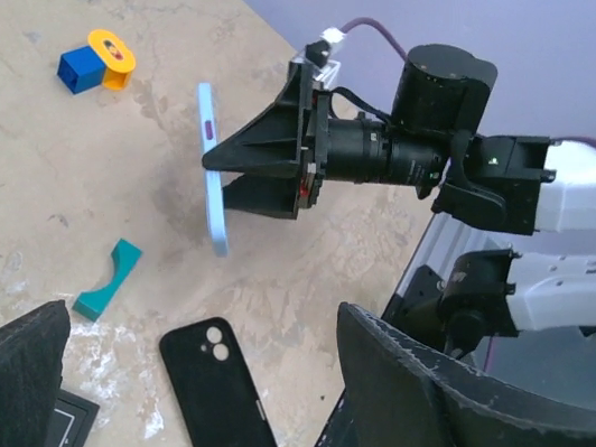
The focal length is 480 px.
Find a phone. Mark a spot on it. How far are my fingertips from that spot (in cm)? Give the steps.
Where the fingertips would meet: pixel (202, 314), depth: about 14.8 cm
Phone: pixel (202, 356), depth: about 46.1 cm
Forward = object depth - fingertip depth = 46.1 - 14.8 = 31.3 cm
Right of the fingertips: about -1.7 cm
Down from the fingertips: about 9.2 cm
Straight-line distance = sqrt(forward^2 + right^2 + down^2) = sqrt(31.3^2 + (-1.7)^2 + 9.2^2) = 32.7 cm
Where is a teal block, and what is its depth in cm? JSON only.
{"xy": [93, 300], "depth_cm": 41.8}
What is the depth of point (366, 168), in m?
0.42
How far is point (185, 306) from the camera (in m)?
0.48
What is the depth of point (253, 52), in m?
0.70
